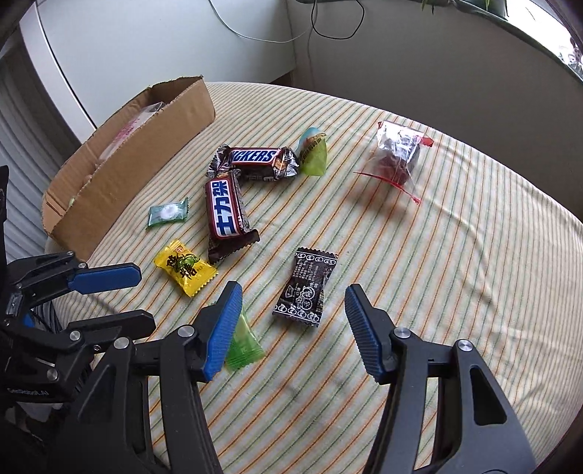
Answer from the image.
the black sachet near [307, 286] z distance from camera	5 inches
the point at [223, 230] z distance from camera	6 inches
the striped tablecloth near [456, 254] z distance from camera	5 inches
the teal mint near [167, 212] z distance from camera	7 inches
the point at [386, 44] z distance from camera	15 inches
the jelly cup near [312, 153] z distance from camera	7 inches
